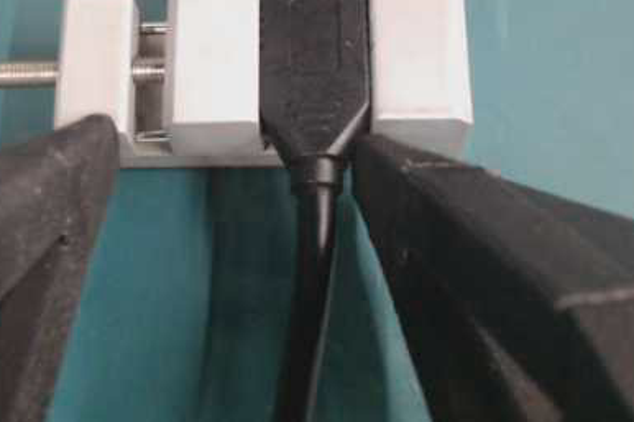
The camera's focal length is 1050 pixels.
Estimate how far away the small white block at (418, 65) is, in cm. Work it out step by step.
Real size: about 1.4 cm
Edges: (372, 66), (467, 64)
Size in pixels = sqrt((467 - 372)^2 + (66 - 64)^2) = 95 px
Depth = focal length * real size / size in pixels = 1050 * 1.4 / 95 = 15.5 cm
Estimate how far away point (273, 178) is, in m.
0.180
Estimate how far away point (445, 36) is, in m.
0.154
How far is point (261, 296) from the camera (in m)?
0.172
